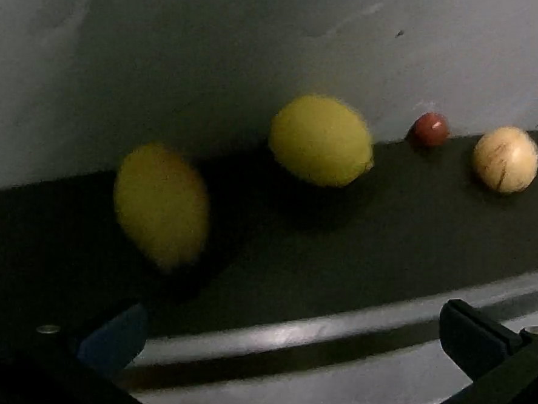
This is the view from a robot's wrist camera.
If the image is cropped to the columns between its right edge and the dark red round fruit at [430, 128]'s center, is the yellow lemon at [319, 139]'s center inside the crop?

no

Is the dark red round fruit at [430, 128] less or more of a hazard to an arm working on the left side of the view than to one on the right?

less

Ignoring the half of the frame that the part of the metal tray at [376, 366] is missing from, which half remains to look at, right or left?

right

